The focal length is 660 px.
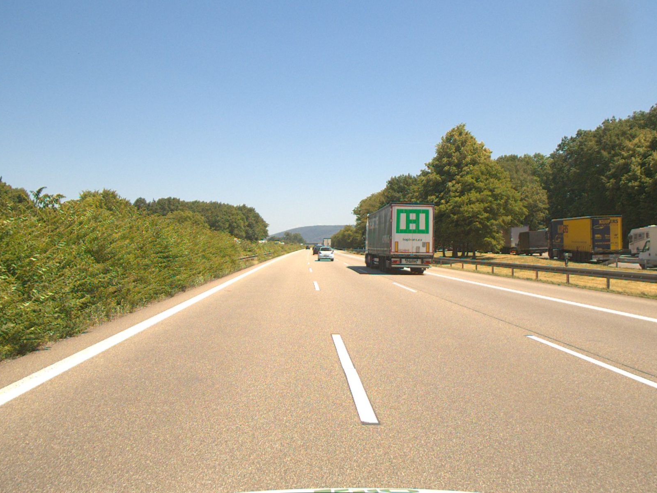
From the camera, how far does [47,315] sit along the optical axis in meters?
9.61

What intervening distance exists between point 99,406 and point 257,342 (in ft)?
14.7

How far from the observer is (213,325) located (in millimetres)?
12820

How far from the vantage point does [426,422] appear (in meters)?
6.01

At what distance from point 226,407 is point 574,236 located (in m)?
60.0

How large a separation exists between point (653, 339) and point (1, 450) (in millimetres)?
10283

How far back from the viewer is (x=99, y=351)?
9713 millimetres

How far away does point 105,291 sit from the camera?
1355cm

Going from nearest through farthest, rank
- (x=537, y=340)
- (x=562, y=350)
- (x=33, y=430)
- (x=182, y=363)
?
(x=33, y=430) < (x=182, y=363) < (x=562, y=350) < (x=537, y=340)

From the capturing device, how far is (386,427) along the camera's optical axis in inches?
226

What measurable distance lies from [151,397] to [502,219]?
2922 inches

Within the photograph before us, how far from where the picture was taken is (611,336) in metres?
11.8

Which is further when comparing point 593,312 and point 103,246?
point 593,312

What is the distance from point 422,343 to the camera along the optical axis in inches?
421

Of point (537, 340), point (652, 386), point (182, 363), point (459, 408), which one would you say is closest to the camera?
point (459, 408)

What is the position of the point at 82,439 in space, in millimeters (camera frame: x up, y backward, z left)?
(-1461, -5273, 1952)

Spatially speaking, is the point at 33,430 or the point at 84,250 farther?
the point at 84,250

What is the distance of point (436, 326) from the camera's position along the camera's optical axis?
13.0 m

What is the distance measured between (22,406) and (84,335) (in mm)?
4956

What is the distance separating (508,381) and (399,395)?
1.50 meters

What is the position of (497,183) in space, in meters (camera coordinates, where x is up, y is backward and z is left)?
(7.15, -78.63, -20.12)

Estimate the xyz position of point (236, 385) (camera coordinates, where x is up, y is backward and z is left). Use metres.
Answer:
(-1.47, -7.36, 1.02)

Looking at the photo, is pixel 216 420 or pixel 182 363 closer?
pixel 216 420
